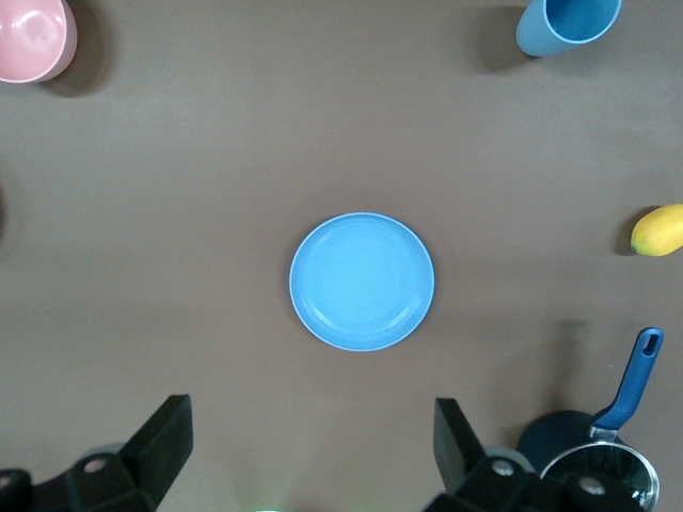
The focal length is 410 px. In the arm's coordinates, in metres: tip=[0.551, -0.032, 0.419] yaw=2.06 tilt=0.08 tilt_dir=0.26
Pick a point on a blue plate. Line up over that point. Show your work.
Blue plate: pixel (361, 276)
Spot straight below the gripper: (338, 242)
Gap right in the image ≈ 0.032 m
Gap up in the image ≈ -0.049 m
Image right, in the arm's axes = (cos(yaw), sin(yaw)) = (cos(2.06), sin(2.06)) = (-0.470, 0.883)
Image up, in the arm's axes = (-sin(yaw), cos(yaw)) = (-0.883, -0.470)
Move = gap right × image right + gap up × image up = 0.032 × (-0.470, 0.883) + (-0.049) × (-0.883, -0.470) = (0.028, 0.051) m
Target = tip + move = (0.551, -0.032) + (0.028, 0.051) = (0.579, 0.019) m
Length of the move = √(0.028² + 0.051²) = 0.058 m
Lined up to begin with (within 0.02 m)? 0.058 ≥ 0.02, so no
